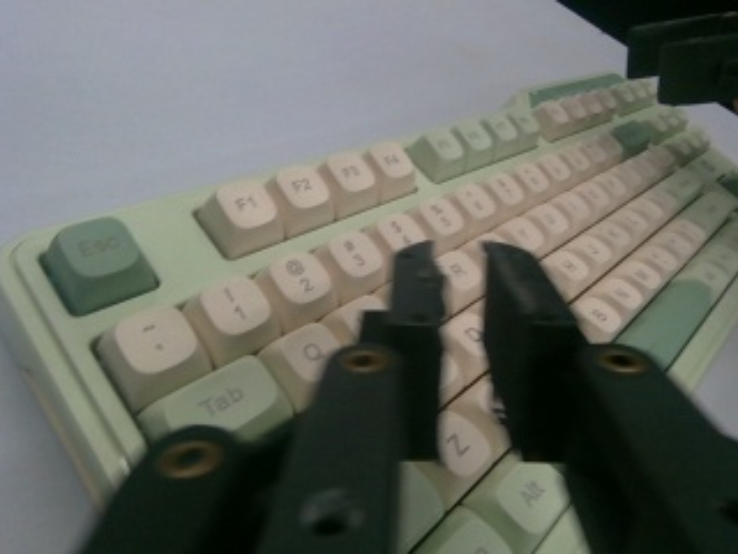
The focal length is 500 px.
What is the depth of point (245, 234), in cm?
13.3
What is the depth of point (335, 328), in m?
0.125
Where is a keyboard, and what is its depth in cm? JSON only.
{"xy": [178, 303], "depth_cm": 12.0}
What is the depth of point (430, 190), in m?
0.184
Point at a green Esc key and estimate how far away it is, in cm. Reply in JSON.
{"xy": [98, 266], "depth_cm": 11.0}
